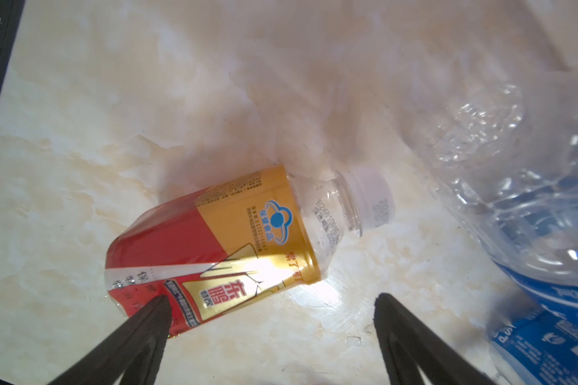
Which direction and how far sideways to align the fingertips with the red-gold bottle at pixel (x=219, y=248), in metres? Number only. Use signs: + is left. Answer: +0.020
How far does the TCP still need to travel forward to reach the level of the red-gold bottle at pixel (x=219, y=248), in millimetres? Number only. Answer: 8
